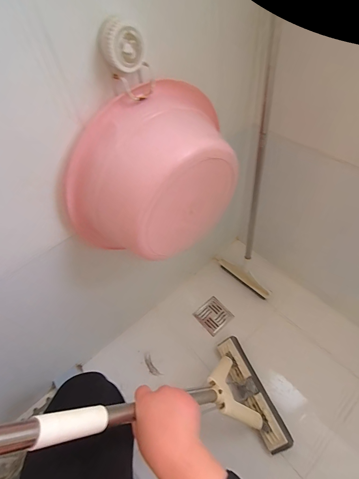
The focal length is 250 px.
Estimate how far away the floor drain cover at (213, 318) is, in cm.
87.5
